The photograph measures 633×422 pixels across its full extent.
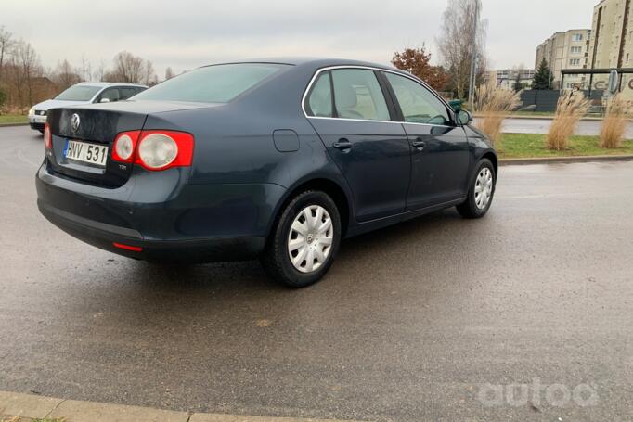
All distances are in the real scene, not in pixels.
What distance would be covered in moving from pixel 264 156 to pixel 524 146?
12066mm

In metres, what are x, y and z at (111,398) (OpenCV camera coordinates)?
(-0.96, 0.88, 2.48)

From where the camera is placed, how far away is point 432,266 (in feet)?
14.7

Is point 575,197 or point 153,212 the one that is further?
point 575,197

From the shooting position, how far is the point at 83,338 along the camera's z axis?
3080 millimetres

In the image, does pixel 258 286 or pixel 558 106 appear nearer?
pixel 258 286

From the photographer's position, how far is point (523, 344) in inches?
120

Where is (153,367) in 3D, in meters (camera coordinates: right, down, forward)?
(-0.85, 0.82, 2.76)

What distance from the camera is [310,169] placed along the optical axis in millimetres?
3627

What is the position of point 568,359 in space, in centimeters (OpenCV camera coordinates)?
(137, 81, 288)

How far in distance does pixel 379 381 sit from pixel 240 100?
1961 mm

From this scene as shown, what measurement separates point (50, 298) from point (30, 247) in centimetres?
134

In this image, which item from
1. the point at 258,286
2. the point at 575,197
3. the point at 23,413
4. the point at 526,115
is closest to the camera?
the point at 23,413

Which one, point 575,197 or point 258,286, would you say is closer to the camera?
point 258,286

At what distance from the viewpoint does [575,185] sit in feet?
28.8

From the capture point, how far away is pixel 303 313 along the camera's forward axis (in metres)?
3.47

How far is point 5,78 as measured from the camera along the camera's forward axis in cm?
2798

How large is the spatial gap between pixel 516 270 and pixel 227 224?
8.25ft

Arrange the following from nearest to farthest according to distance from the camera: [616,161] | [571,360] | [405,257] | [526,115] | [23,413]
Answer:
[23,413]
[571,360]
[405,257]
[616,161]
[526,115]

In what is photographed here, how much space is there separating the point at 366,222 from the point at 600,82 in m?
72.4

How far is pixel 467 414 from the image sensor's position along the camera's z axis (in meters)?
2.38

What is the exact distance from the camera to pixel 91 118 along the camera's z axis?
334 cm

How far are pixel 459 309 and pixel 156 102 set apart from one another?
98.8 inches
